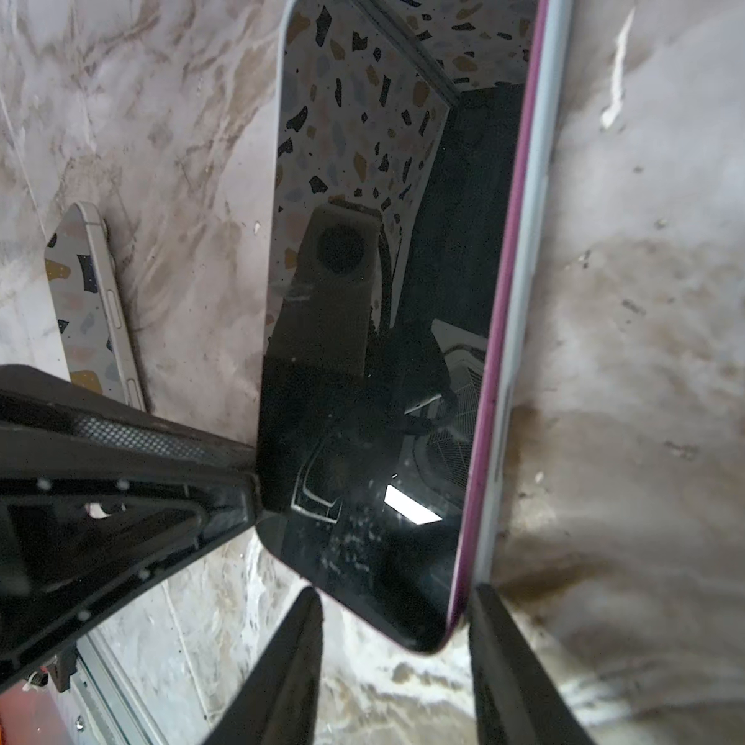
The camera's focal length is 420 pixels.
Should the jaws be shifted right to match up with the pale-edged phone at (93, 303)? (Y/N)
Answer:
N
Give the along-axis distance from the fingertip plane to the pale-edged phone at (93, 303).
Answer:
13.7 cm
